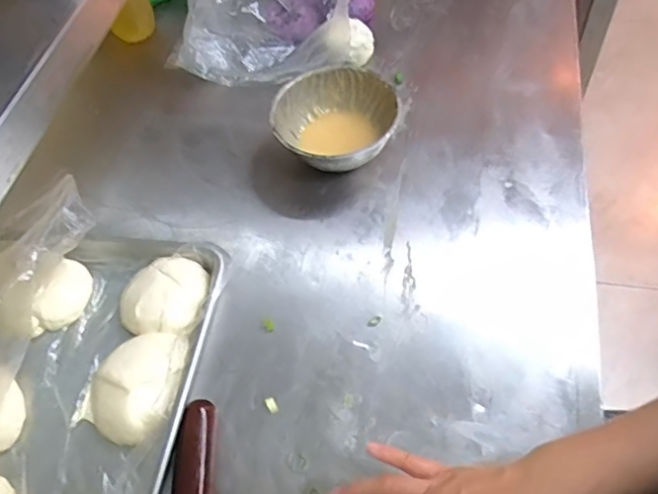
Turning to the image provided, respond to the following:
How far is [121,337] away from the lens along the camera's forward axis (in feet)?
2.070

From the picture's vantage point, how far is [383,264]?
0.665 meters

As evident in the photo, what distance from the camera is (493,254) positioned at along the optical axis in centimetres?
65.9

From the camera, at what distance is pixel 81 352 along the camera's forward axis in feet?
2.074

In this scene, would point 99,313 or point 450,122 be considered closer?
point 99,313

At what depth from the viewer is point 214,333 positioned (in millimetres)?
631

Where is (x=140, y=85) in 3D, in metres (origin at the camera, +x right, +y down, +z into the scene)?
(-0.351, -0.301, 1.028)

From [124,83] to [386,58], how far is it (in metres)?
0.488

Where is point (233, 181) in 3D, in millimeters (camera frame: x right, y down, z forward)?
(-132, -91, 760)

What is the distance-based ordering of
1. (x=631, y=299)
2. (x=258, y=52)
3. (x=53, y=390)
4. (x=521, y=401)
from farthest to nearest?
(x=631, y=299) → (x=258, y=52) → (x=53, y=390) → (x=521, y=401)

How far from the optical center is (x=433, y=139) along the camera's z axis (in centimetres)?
76.1

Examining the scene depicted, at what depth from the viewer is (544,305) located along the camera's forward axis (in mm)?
617

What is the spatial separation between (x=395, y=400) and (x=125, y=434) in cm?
27.6

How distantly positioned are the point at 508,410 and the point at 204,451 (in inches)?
11.99

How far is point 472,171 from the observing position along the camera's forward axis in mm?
724

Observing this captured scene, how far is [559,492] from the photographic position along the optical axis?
0.367 metres

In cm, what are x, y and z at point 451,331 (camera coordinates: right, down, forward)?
(13.3, 9.2, 60.3)

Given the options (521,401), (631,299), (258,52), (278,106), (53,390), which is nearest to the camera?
(521,401)

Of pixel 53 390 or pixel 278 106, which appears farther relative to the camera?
pixel 278 106

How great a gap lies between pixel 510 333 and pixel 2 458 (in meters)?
0.552

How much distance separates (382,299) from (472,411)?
155 millimetres

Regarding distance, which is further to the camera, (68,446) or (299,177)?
(299,177)

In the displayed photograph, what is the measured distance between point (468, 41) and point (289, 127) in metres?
0.342
